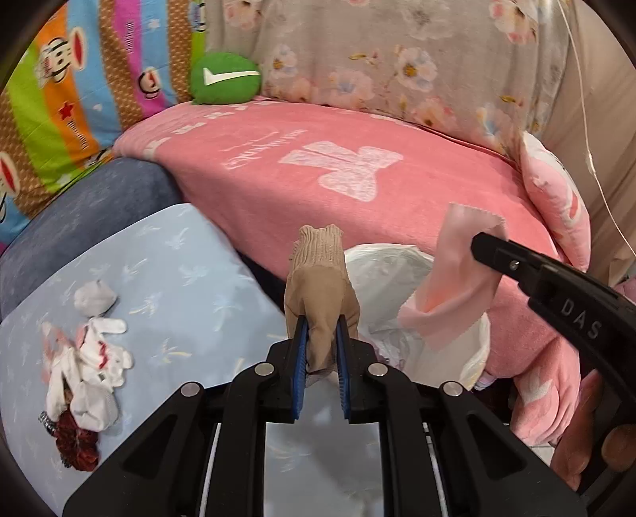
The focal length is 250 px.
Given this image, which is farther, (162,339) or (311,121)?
(311,121)

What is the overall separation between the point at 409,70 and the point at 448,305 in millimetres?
871

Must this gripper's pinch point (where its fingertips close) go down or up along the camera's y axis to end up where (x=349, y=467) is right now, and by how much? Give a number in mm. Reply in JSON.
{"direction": "down", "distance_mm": 161}

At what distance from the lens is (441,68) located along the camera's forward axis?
56.8cm

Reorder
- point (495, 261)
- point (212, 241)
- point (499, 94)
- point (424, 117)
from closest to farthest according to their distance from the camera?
point (495, 261) → point (212, 241) → point (499, 94) → point (424, 117)

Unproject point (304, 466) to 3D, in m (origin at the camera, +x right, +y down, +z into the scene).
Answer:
(-0.018, 0.193, 0.168)

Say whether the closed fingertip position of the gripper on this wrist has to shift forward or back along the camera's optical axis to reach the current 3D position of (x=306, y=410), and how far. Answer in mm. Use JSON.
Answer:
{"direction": "forward", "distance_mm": 78}

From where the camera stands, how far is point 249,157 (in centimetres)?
47.0

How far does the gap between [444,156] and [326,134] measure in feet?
1.12

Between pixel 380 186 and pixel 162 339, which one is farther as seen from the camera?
pixel 380 186

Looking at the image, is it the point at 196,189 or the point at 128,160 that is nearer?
the point at 196,189

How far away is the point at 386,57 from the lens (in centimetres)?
62.6

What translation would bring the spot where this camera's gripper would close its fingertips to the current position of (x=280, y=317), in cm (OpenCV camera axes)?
(-5.1, 3.2, 15.3)

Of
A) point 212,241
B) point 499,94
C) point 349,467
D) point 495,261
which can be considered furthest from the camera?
point 499,94

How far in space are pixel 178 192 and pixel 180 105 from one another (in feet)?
1.80

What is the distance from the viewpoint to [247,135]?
22.56 inches

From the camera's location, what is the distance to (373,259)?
1.195 feet

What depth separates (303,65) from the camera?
77.9 cm

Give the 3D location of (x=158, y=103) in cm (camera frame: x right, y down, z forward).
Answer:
(-69.8, -66.2, 69.2)

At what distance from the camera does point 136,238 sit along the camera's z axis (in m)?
0.35

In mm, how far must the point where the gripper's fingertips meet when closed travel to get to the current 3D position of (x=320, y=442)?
149

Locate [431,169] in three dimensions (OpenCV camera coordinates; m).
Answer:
(0.260, -0.221, 0.520)

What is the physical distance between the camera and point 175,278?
0.30 m

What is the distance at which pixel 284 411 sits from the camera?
62mm

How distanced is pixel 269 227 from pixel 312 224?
104mm

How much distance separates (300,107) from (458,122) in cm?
60.6

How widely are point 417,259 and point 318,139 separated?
406mm
